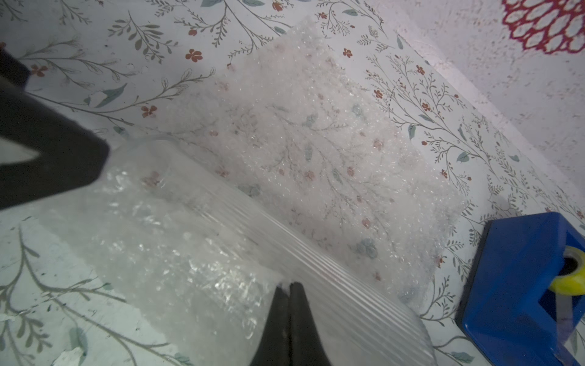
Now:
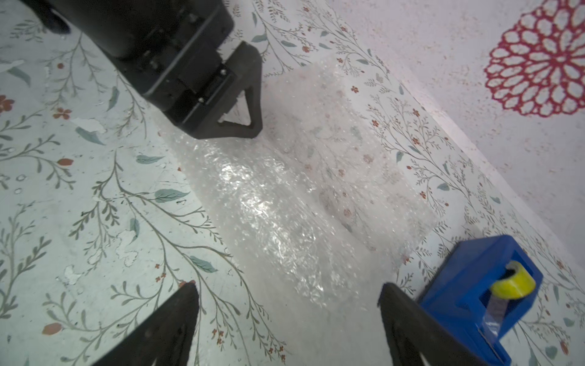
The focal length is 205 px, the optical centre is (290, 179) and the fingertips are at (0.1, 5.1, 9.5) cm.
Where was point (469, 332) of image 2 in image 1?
[540, 354]
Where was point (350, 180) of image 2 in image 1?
[363, 177]
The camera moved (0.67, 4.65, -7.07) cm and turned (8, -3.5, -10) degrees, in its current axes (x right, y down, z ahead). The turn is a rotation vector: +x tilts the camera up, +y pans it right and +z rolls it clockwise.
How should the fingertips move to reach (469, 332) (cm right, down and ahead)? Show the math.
Match in image 1: (540, 354)
Lens distortion: small
Corrected for the turn = (540, 354) rotated by (-8, 3.5, 10) degrees = (576, 487)
Disparity in y = 487 - 332 = 155 px
Pixels from centre = 487 - 179 = 308 px
Depth = (focal length * move down - pixels from centre * move ahead) / disparity = (205 * 4.65 - 308 * (-7.07)) / 155 = (953.25 - (-2177.56)) / 155 = 3130.81 / 155 = 20.2 cm
Right of the camera: about 17.7 cm
Down from the camera: about 14.1 cm
From the fingertips = (right, down, depth) - fingertips = (17.7, 14.1, 20.2) - (0.1, 5.1, 9.5) = (17.6, 9.0, 10.7) cm
Would closing now pinch that exact spot? no
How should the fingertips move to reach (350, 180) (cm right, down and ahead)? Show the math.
Match in image 1: (363, 177)
Lens distortion: small
Corrected for the turn = (363, 177) rotated by (-8, 3.5, 10) degrees = (375, 220)
Disparity in y = 220 - 180 = 40 px
Pixels from centre = 220 - 179 = 41 px
Depth = (focal length * move down - pixels from centre * move ahead) / disparity = (205 * 4.65 - 41 * (-7.07)) / 40 = (953.25 - (-289.87)) / 40 = 1243.12 / 40 = 31.1 cm
Right of the camera = (x - centre x) * depth / focal length = (350 - 290) * 31.1 / 205 = 9.1 cm
Down from the camera = (y - centre y) * depth / focal length = (180 - 179) * 31.1 / 205 = 0.2 cm
From the fingertips = (right, down, depth) - fingertips = (9.1, 0.2, 31.1) - (0.1, 5.1, 9.5) = (9.0, -4.9, 21.6) cm
Would closing now pinch that exact spot? no
